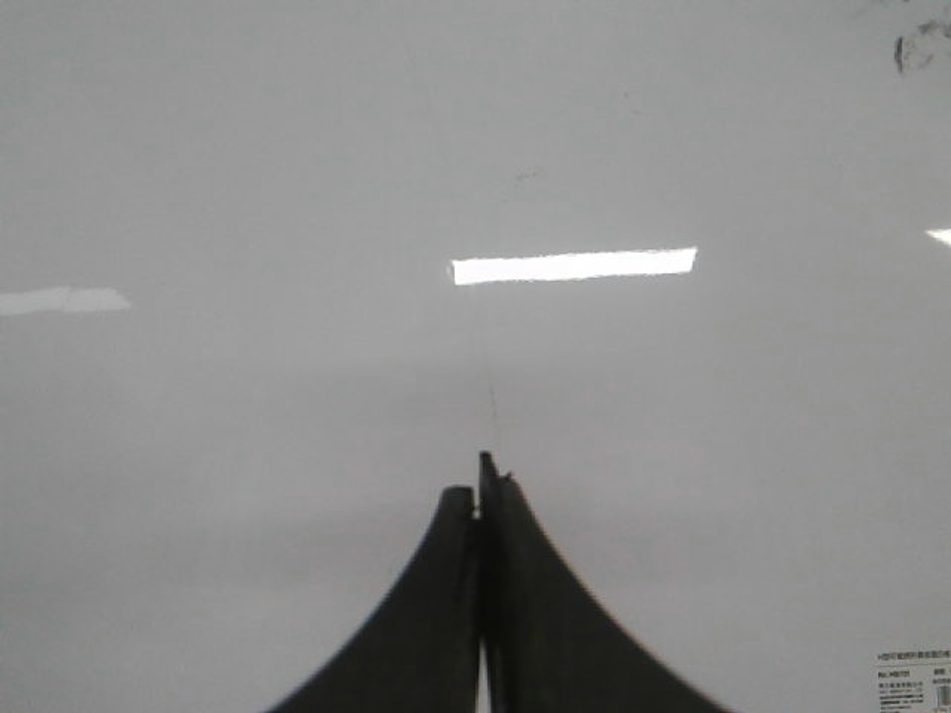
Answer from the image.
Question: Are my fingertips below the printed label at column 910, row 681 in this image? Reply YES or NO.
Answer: NO

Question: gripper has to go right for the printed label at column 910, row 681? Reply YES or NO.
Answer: YES

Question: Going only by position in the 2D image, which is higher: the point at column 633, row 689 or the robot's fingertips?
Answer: the robot's fingertips

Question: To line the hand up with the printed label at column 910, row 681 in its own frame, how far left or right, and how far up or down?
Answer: right by 16.3 centimetres; down by 15.0 centimetres

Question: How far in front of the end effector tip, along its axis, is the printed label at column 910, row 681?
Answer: 12.0 centimetres

